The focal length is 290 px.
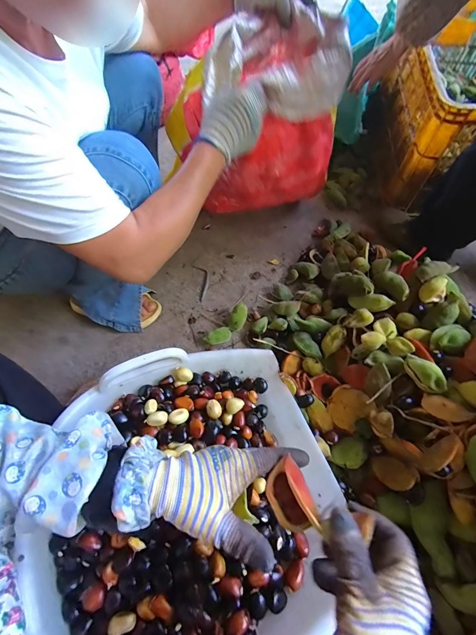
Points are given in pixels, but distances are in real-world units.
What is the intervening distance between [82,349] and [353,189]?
3.138 ft

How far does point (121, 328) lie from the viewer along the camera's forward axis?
2.303ft

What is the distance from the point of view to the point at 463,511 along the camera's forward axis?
1.285 ft

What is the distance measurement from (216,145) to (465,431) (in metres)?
0.57

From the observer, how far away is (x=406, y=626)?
0.674 ft

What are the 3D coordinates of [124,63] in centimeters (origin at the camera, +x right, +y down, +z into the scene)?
(-21.9, -48.9, 55.8)

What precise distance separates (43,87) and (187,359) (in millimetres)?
419

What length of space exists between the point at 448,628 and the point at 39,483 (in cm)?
54.9

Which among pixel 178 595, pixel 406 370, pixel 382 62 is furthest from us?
pixel 382 62

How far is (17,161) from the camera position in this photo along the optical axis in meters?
0.32

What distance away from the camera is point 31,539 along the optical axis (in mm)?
351

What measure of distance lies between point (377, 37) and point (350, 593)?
4.223ft

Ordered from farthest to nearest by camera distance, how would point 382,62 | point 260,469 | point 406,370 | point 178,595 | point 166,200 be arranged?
1. point 382,62
2. point 406,370
3. point 166,200
4. point 178,595
5. point 260,469

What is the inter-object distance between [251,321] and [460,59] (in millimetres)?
1296

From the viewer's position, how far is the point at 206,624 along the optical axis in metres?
0.35

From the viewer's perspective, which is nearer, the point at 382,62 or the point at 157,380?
the point at 157,380

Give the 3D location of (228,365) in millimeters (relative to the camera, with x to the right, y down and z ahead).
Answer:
(-17, 90, 543)

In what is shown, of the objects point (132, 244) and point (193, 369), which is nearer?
point (132, 244)

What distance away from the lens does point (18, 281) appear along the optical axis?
572 mm

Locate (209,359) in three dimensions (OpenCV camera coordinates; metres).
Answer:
(-0.053, 0.077, 0.533)

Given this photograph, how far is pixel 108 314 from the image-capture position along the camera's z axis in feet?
2.25

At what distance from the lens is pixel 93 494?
0.855 ft

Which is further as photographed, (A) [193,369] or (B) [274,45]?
(B) [274,45]
